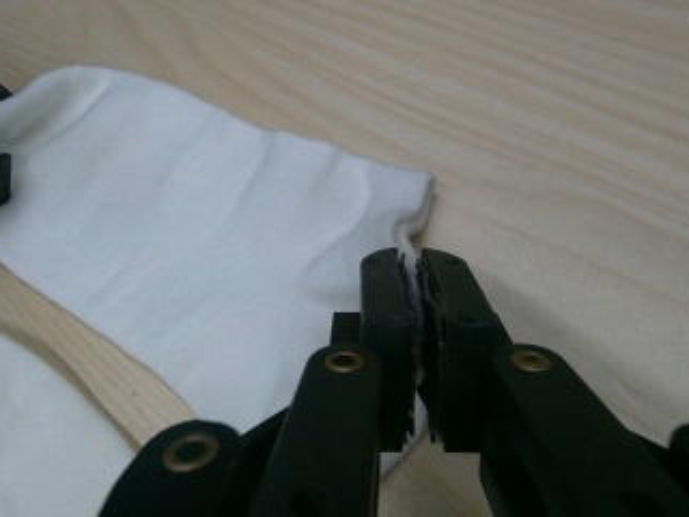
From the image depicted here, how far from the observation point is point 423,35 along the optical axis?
0.161 metres

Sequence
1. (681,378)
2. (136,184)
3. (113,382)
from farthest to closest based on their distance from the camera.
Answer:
1. (136,184)
2. (113,382)
3. (681,378)

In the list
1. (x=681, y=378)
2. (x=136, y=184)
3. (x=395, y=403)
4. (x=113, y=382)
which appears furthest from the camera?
(x=136, y=184)

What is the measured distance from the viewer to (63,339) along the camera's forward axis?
0.145 metres

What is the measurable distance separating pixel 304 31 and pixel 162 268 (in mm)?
102

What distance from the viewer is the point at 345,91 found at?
0.519 ft

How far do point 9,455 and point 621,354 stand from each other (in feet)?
0.522

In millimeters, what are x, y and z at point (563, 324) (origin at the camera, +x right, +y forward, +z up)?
(55, 114, -16)

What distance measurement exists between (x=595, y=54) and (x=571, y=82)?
0.043ft

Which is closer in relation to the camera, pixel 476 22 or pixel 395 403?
pixel 395 403

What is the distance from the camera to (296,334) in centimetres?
10.8

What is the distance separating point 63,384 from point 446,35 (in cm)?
16.1

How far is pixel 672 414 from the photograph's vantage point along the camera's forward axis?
0.101 m

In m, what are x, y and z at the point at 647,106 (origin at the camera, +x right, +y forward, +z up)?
(0.089, 0.132, 0.044)

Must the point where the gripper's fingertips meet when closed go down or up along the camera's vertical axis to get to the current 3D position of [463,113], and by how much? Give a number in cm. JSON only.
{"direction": "up", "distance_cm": 5.2}

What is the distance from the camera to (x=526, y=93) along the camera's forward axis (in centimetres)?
14.2

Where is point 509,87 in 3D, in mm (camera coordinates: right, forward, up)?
(52, 145, 54)

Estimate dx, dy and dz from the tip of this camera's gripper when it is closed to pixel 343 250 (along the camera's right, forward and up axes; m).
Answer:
(-0.015, 0.004, 0.008)

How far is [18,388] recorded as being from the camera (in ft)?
0.444

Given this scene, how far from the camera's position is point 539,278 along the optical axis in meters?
0.120

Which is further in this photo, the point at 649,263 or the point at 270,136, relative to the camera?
the point at 270,136

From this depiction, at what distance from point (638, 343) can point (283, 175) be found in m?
0.103

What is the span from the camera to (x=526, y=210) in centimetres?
12.8

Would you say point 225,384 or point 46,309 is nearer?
point 225,384

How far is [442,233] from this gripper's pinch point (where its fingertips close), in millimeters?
24

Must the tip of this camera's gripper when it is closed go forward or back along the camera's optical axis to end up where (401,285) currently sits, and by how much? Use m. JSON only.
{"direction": "back", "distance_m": 0.026}
